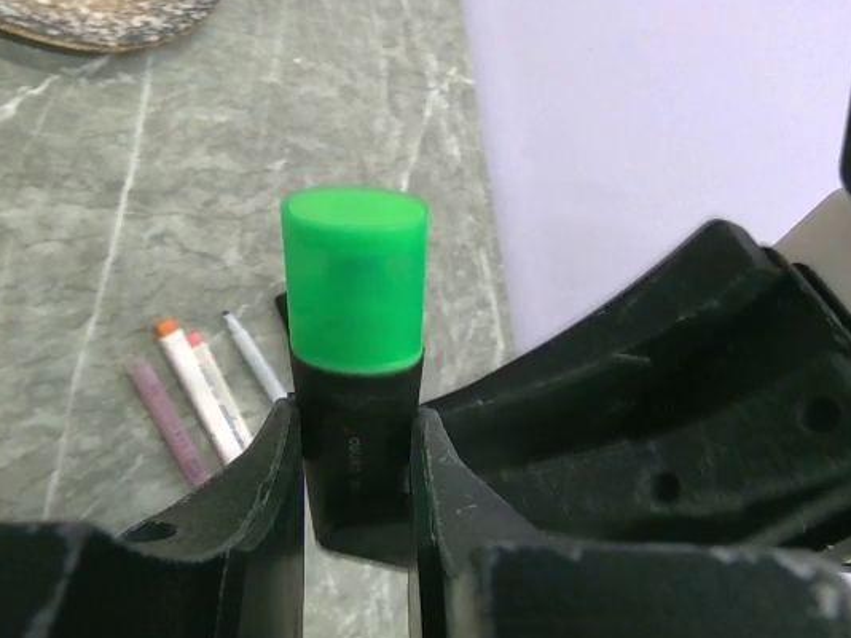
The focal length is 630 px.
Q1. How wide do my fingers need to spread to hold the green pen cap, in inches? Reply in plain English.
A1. My estimate is 1.0 in.

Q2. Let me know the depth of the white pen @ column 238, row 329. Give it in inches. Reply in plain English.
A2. Close to 13.9 in.

